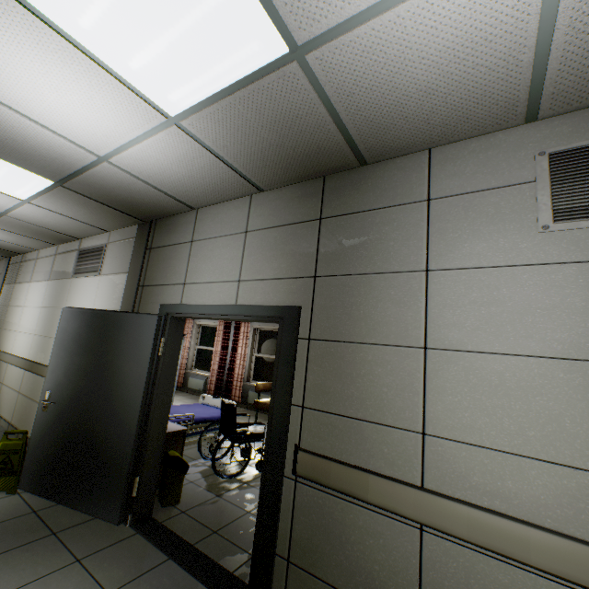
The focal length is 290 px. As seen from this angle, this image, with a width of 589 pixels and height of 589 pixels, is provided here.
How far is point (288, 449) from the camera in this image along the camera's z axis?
2131 mm

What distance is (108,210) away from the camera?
3654 millimetres

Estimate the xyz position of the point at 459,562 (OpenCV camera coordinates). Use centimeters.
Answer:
(84, 136, 149)

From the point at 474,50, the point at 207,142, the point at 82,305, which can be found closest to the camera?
the point at 474,50

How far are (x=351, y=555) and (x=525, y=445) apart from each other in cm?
119

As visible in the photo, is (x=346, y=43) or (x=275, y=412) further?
(x=275, y=412)

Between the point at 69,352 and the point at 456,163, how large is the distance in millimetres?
4251

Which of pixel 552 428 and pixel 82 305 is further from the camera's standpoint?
pixel 82 305

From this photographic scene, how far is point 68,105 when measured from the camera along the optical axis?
1.97 metres

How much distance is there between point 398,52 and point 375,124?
1.50 feet

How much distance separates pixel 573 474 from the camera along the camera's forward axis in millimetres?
1342

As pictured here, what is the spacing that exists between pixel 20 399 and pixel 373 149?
6592mm

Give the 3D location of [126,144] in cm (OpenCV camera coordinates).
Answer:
(-133, -119, 234)

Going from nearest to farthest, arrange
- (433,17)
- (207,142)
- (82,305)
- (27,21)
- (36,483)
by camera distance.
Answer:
(433,17), (27,21), (207,142), (36,483), (82,305)

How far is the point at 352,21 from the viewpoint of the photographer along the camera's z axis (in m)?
1.31

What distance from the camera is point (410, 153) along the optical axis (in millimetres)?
2094

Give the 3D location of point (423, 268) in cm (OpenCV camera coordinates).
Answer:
(83, -17, 189)

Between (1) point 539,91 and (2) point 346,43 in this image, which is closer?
(2) point 346,43

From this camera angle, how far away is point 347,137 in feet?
6.59

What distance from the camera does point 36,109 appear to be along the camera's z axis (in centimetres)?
205

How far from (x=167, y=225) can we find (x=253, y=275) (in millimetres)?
1691

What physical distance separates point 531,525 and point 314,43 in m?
2.47

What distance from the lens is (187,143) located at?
2.23 metres
